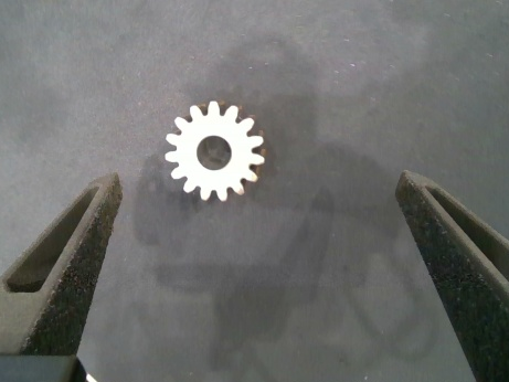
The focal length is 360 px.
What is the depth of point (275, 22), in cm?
15.6
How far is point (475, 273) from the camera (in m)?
0.082
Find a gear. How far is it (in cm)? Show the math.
Pixel: (212, 125)
Edge pixels: (215, 102), (215, 190)
Size in the image = 190 - 102 = 88 px
Actual size ≈ 3.7 cm
Depth = focal length * actual size / size in the image = 360 * 3.7 / 88 = 15.1 cm
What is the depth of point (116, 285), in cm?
20.4
